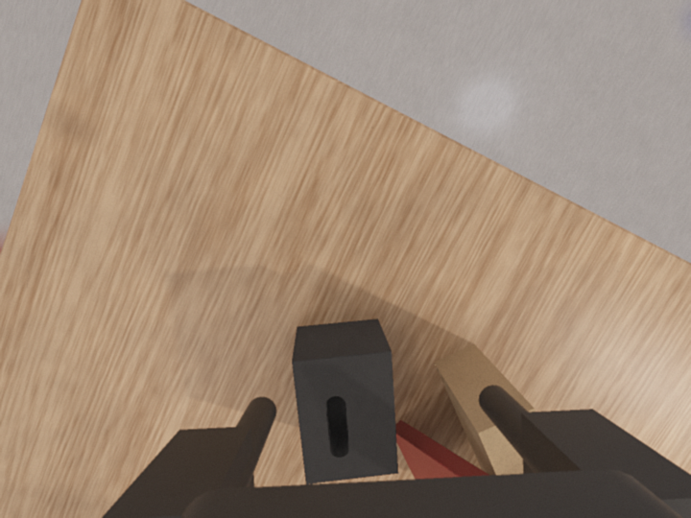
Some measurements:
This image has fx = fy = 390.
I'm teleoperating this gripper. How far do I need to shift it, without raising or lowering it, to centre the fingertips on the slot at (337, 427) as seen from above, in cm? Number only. 5.9
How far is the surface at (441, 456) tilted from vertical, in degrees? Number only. 0
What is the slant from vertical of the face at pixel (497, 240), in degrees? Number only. 90
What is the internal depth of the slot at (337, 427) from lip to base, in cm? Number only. 2.2
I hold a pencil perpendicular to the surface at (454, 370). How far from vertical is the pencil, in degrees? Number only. 90
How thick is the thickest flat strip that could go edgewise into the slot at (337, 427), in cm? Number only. 1.2
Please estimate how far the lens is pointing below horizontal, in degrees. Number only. 78
